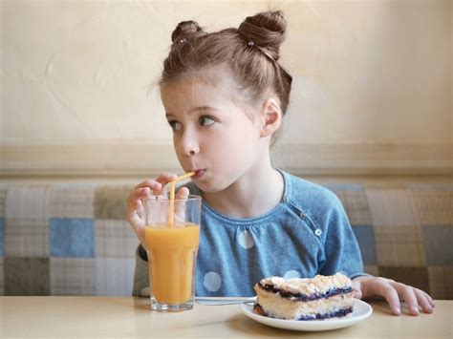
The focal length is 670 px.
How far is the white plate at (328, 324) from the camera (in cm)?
98.1
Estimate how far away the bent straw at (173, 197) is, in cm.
112.6
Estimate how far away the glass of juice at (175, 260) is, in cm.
113.7
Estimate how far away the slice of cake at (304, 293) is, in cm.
101.5
